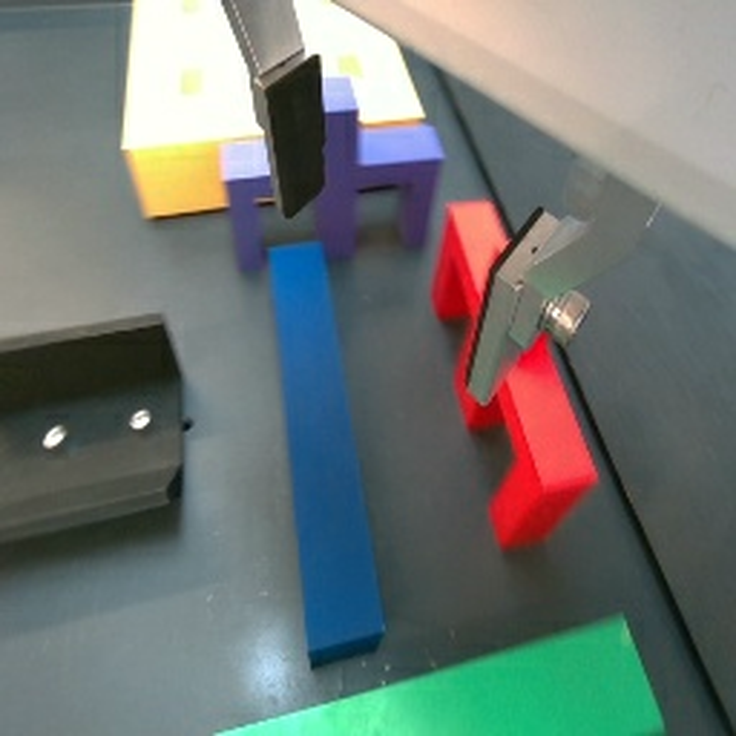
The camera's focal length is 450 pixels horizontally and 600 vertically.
From the blue block at pixel column 343, row 610 to the red block at pixel column 553, row 470 it is 4.5 in.
Side to side, the width of the blue block at pixel column 343, row 610 is about 1.4 in.
